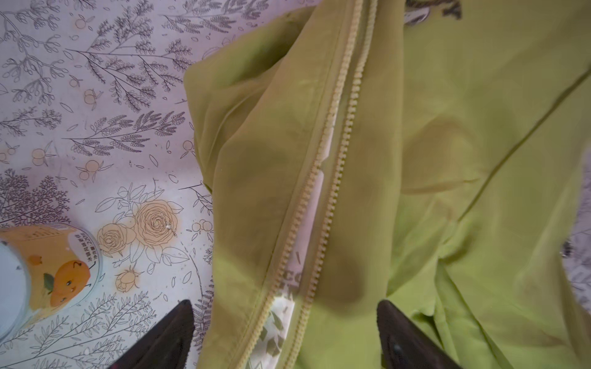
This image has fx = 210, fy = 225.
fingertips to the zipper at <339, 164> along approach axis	46 millimetres
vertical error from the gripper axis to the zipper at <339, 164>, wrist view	50 millimetres up
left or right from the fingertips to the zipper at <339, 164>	Right
